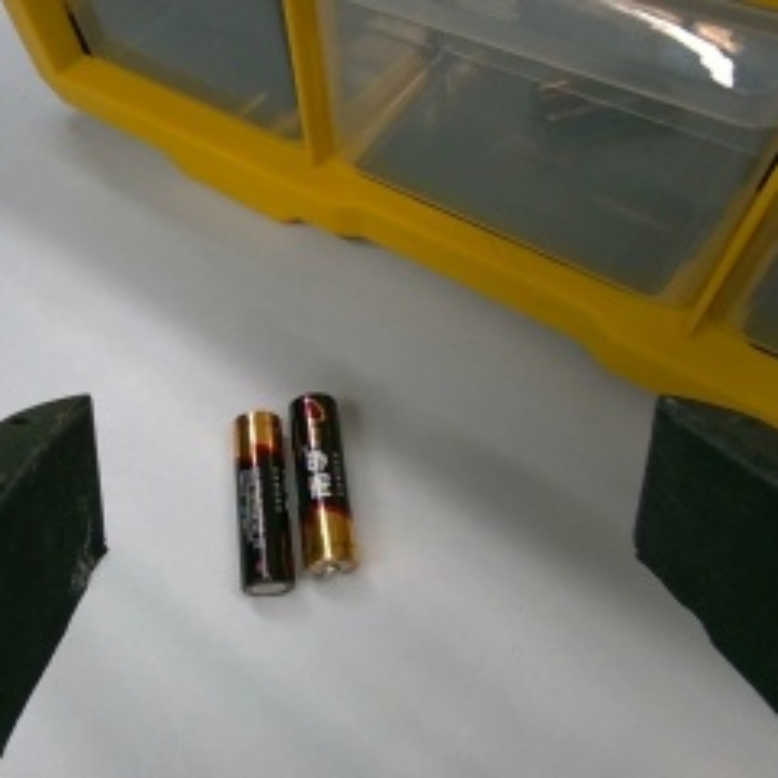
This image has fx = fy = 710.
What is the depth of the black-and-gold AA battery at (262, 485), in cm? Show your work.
Physical span ~ 4.9 cm
Edges: (258, 412), (268, 594)
Apparent span = sqrt((268 - 258)**2 + (594 - 412)**2) = 182 px
Depth = focal length * physical span / apparent span = 710 * 4.9 / 182 = 19.1 cm
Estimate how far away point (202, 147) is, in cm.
24.3
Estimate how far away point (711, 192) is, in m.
0.149
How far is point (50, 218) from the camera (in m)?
0.269
